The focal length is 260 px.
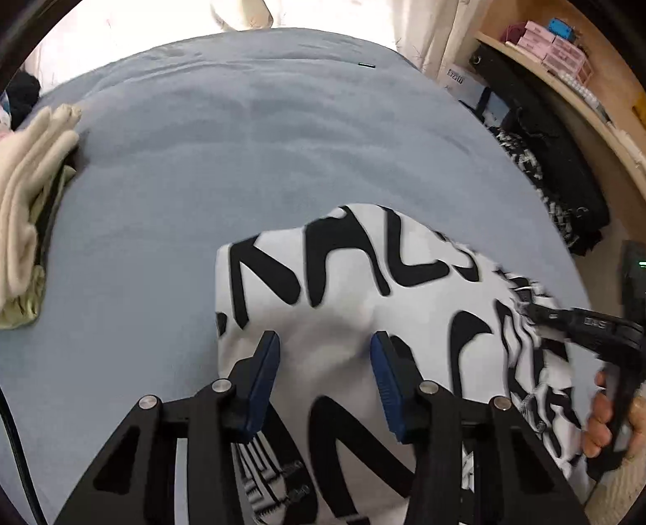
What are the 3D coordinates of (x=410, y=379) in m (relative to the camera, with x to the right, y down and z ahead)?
(0.030, 0.040, 0.077)

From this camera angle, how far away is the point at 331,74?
0.397m

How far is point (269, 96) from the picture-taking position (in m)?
0.315

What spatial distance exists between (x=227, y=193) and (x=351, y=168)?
133 mm

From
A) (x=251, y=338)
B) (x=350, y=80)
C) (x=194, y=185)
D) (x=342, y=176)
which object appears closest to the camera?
(x=251, y=338)

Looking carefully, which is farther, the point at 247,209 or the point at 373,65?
the point at 373,65

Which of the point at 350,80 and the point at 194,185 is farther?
the point at 350,80

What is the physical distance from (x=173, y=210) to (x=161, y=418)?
18.1 cm

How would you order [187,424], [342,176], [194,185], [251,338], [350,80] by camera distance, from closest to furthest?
1. [187,424]
2. [251,338]
3. [194,185]
4. [342,176]
5. [350,80]

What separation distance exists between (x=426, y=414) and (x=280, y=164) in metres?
0.243

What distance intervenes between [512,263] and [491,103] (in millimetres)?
815

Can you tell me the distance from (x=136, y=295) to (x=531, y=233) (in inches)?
18.96

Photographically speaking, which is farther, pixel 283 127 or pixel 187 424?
pixel 283 127

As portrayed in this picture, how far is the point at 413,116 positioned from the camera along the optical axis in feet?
1.201

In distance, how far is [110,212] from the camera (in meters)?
0.174

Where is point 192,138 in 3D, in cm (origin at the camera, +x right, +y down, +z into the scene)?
(-14.9, -14.4, 24.1)

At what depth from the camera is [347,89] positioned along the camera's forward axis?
0.369 meters

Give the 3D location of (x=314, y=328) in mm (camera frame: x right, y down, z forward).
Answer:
(-4, 31, 119)

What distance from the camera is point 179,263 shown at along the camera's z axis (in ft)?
0.565

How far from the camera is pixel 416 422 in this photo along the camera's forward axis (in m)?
0.060

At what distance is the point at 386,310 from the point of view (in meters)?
0.122

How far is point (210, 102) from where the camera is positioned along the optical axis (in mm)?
285

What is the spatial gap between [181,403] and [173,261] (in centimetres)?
13.6
